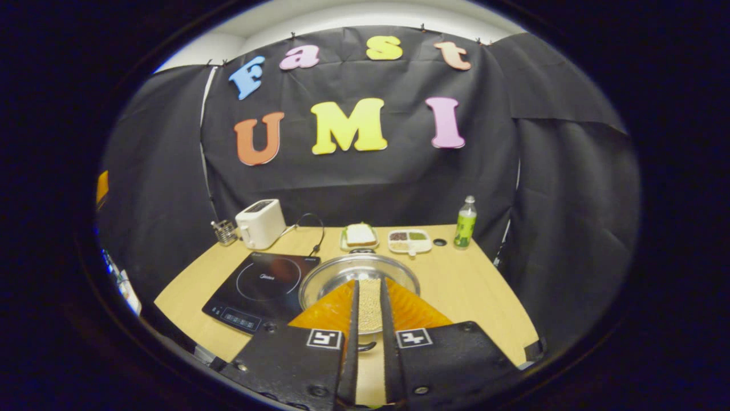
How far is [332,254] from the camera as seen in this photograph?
636 mm

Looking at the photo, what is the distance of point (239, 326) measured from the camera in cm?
24.5

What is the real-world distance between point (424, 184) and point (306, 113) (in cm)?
73.6

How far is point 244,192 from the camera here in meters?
0.834

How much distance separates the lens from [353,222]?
0.961m

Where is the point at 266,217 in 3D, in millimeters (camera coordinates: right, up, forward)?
(-397, -36, 650)

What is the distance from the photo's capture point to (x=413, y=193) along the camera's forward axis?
896mm

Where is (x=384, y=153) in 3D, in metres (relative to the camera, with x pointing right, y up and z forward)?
(0.087, 0.306, 0.845)

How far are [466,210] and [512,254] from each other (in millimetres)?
667

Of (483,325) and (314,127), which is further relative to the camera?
(314,127)

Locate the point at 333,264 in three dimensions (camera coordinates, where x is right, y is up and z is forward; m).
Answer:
(-0.089, -0.167, 0.474)

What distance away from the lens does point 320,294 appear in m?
0.404

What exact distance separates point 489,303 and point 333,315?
1.560 feet

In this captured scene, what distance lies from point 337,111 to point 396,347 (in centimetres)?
97.6

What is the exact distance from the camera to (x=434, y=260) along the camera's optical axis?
0.571 m

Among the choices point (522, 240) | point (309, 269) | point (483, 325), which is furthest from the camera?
point (522, 240)

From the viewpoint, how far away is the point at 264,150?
2.646ft

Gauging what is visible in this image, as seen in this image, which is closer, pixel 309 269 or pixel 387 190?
pixel 309 269

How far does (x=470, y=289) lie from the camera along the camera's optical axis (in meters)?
0.413

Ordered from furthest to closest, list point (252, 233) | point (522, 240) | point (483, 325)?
1. point (522, 240)
2. point (252, 233)
3. point (483, 325)

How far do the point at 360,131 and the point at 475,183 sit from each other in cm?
66.8

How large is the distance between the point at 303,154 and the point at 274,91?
19.10 inches

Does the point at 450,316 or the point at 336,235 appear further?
the point at 336,235
